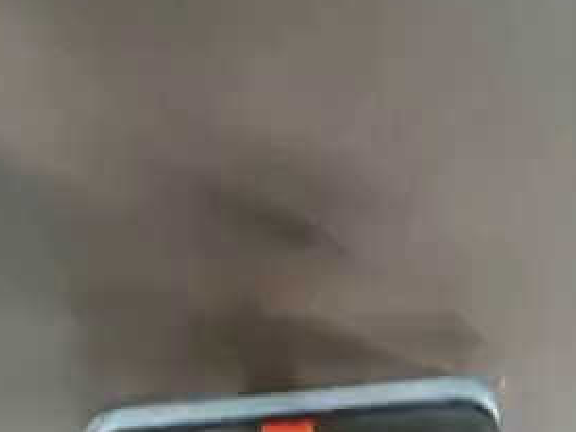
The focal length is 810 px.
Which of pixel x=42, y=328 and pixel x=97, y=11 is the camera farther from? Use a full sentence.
Between pixel x=42, y=328 and pixel x=97, y=11, the more distant from the lens is pixel x=42, y=328.

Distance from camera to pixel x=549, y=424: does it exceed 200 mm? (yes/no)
yes

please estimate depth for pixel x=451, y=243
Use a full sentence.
The estimated depth of pixel x=451, y=243 from the camera is 220 mm.

